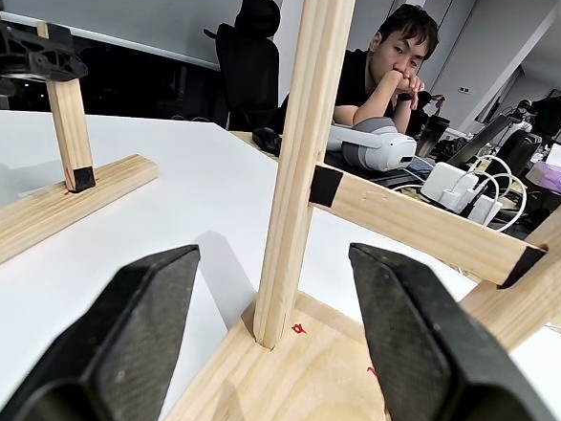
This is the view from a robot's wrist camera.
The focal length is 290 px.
depth of the spot at (x=281, y=315)
(in inches)

6.8

Distance of the spot at (x=200, y=353) from the lens? (in inches)

7.5

Is the spot at (x=258, y=380) in excess of 4 in from the lens? Answer yes or no.

yes

quick check: the spot at (x=326, y=317) or the spot at (x=303, y=27) closer to cam?

spot at (x=303, y=27)

More than 8.2 in between the camera and the spot at (x=354, y=193)? Answer yes or no.

no

Depth reading at the spot at (x=237, y=351)? (in inches)

6.7

Tell me the distance between the spot at (x=354, y=193) and the spot at (x=281, y=315). (in inches)

3.3

Kindly provide the distance between the spot at (x=258, y=380) and the spot at (x=200, y=353). (in inches)

2.0

